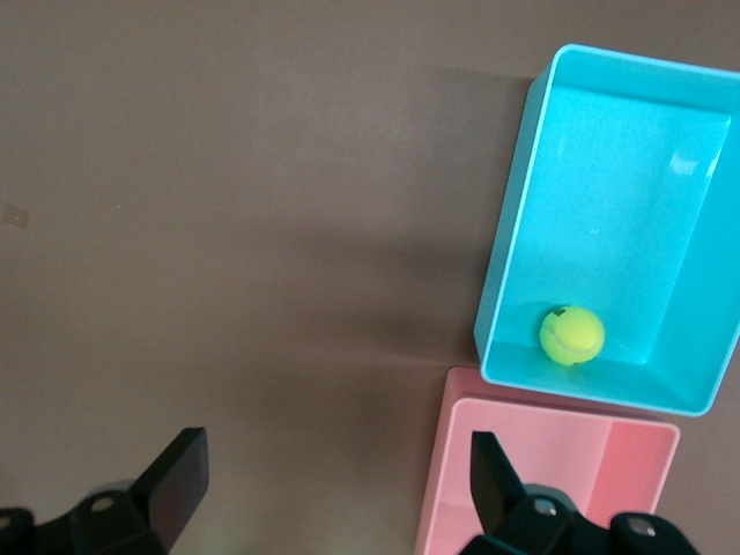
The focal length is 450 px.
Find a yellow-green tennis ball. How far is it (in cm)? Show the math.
Position in the image: (571, 332)
Edges: (572, 305), (572, 364)
Apparent span = 364 − 305 = 59 px
True span ≈ 6.5 cm
Depth = focal length × true span / apparent span = 450 × 6.5 / 59 = 49.6 cm
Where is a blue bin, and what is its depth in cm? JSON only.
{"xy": [620, 222], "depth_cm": 50.9}
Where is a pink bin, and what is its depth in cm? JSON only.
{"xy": [607, 459], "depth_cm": 57.2}
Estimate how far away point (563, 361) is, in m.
0.498
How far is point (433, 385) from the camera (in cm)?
56.5
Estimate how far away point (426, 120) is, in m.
0.491
